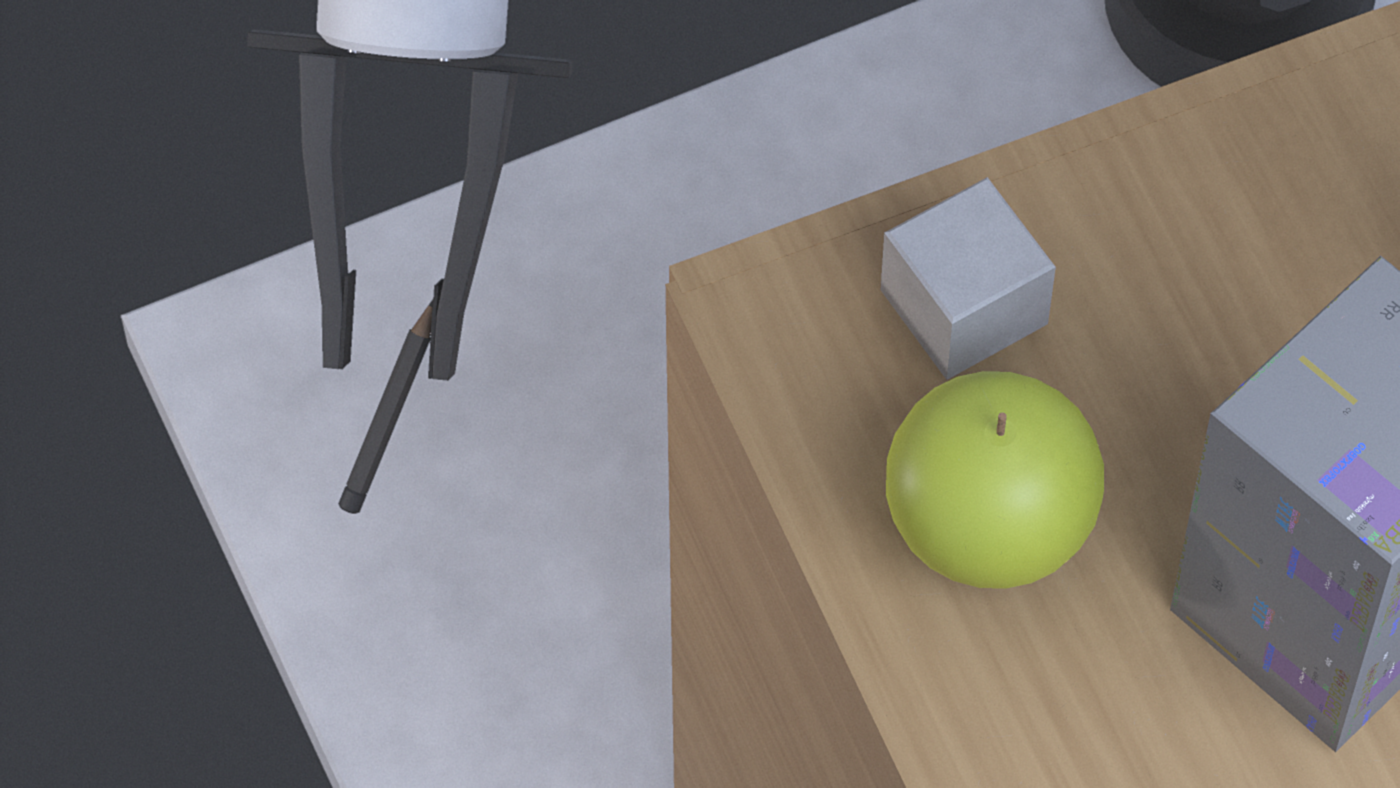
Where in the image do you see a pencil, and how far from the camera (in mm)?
[387,414], 1698 mm

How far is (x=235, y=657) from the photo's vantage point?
2597 mm

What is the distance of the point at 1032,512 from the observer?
1.329 meters

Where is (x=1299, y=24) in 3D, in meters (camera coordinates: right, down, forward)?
(0.254, -0.157, 1.911)

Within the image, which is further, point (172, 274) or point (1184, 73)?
point (172, 274)

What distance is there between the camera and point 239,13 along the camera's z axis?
2.808 m

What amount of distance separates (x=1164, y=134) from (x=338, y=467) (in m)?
0.509

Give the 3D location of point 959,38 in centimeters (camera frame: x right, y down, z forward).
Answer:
(11.2, -15.4, 194.9)

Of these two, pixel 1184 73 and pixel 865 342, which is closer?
pixel 865 342

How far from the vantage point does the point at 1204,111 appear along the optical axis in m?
1.457

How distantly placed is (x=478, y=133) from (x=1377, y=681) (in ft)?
1.568

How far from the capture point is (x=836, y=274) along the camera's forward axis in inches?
56.22

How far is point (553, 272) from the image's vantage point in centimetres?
189.4

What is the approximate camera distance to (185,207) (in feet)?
8.993

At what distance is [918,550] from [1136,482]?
84mm

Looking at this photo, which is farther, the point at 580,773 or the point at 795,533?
the point at 580,773

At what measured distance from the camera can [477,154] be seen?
5.476ft

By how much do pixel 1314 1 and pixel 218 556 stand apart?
0.932 m
